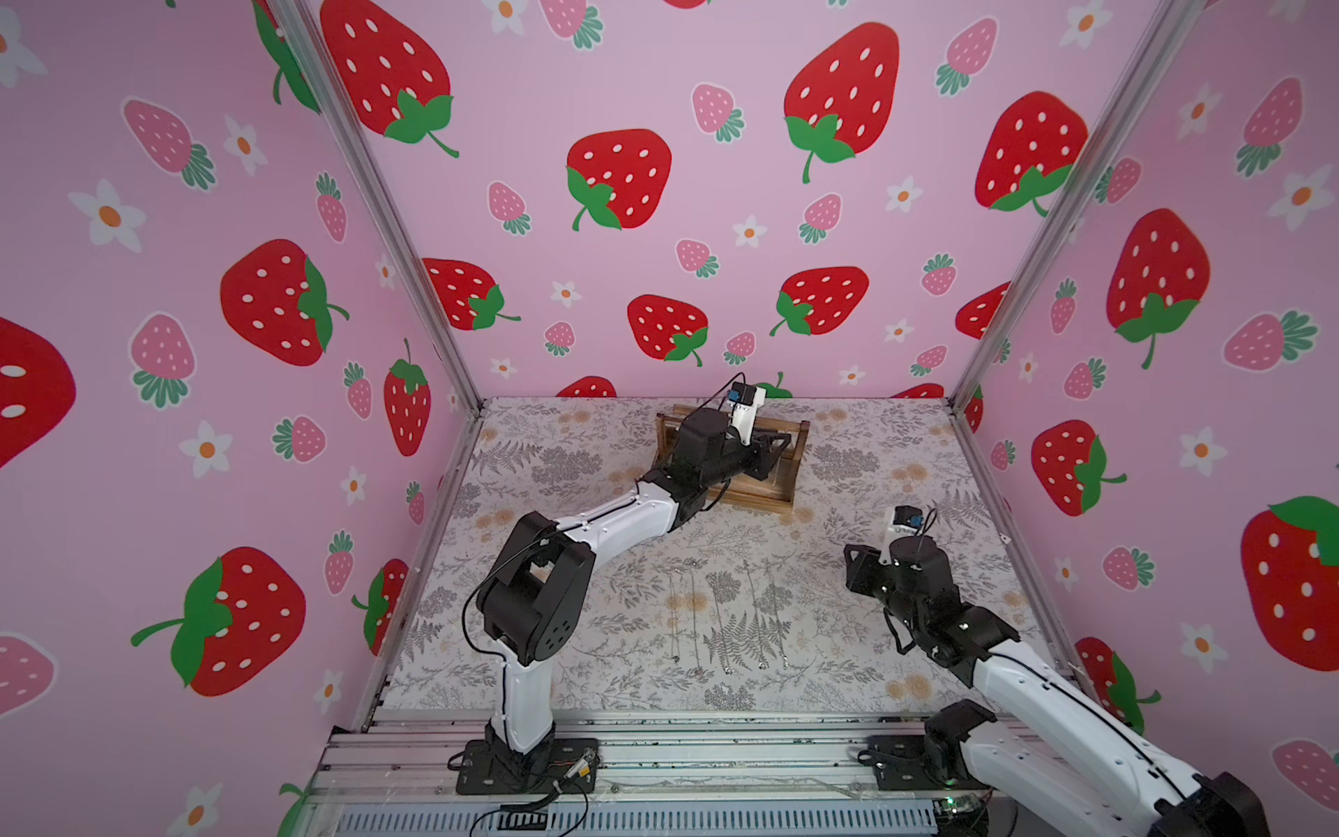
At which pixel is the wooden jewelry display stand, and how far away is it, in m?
(777, 492), 1.051 m
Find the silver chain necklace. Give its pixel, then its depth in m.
(673, 575), 0.958 m
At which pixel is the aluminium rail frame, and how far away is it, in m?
(660, 775), 0.751 m
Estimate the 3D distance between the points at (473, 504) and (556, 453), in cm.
20.1
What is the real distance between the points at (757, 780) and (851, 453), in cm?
67.5
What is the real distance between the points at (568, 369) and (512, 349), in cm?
12.8
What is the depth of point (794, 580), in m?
0.947
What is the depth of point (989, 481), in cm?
114.9
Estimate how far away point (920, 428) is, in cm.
119.6
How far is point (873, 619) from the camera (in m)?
0.901
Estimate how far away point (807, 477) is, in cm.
110.0
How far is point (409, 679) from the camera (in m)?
0.839
